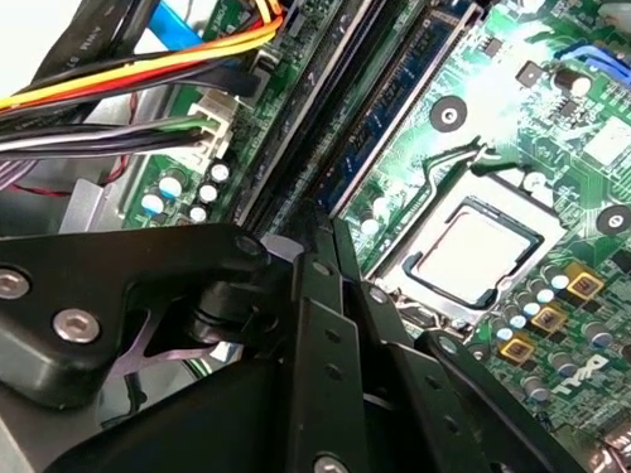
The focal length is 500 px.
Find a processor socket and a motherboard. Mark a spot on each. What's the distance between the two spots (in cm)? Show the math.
Processor socket: pixel (482, 233), depth ≈ 17.9 cm
Motherboard: pixel (494, 143), depth ≈ 16.6 cm
Gap across the image ≈ 3.0 cm
Depth gap = 17.9 - 16.6 = 1.3 cm
Total distance = √(gap across the image² + depth gap²) = √(3.0² + 1.3²) = 3.3 cm
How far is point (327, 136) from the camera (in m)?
0.16
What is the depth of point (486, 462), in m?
0.08
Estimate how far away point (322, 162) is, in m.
0.17
